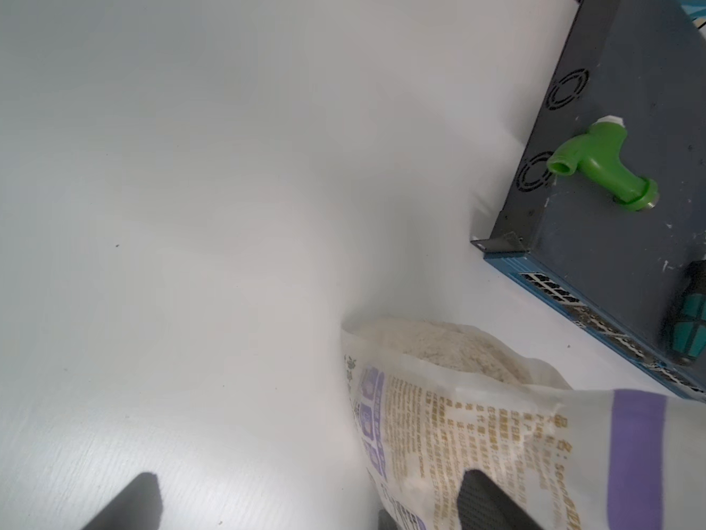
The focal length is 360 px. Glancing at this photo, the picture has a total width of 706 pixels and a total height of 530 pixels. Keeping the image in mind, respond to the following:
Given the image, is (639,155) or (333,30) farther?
(639,155)

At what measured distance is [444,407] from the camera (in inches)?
6.92

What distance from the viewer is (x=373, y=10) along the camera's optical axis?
29.6cm

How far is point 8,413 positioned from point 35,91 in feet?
0.586

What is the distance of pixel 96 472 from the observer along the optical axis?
0.659 ft

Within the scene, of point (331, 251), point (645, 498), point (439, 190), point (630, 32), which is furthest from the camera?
point (630, 32)

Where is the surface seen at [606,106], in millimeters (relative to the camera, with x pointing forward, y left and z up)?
(345, -214, 126)

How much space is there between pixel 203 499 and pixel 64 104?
0.838ft

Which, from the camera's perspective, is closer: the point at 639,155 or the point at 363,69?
the point at 363,69

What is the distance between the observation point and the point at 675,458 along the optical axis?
126 mm

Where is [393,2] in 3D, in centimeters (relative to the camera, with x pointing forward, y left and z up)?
(30.5, -3.0, 19.7)

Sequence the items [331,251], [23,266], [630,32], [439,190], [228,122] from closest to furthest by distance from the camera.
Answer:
1. [23,266]
2. [228,122]
3. [331,251]
4. [439,190]
5. [630,32]

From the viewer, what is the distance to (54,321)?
193 mm

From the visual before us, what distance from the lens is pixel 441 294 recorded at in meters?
0.323

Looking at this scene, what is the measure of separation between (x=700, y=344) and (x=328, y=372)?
0.338 m

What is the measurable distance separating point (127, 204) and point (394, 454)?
0.708 feet

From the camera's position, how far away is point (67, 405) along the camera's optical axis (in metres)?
0.195

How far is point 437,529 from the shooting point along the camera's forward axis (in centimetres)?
18.5

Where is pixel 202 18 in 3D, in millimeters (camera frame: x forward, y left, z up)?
(237, 102, 154)

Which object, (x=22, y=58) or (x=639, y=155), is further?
(x=639, y=155)

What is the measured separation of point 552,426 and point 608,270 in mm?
250

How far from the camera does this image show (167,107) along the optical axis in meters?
0.225

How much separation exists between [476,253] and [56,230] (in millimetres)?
322
